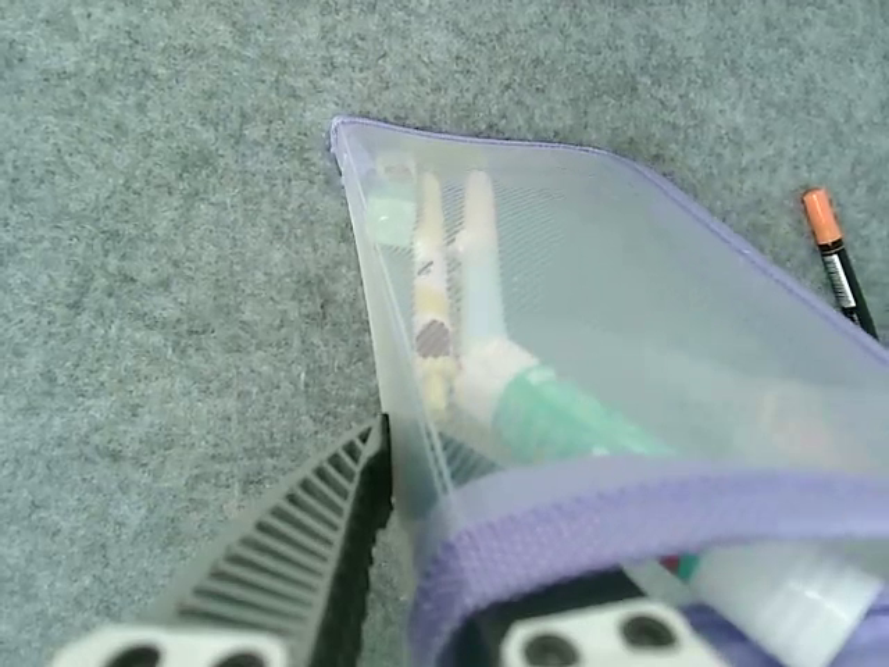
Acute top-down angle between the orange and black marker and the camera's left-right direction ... 65°
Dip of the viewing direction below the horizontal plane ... 76°
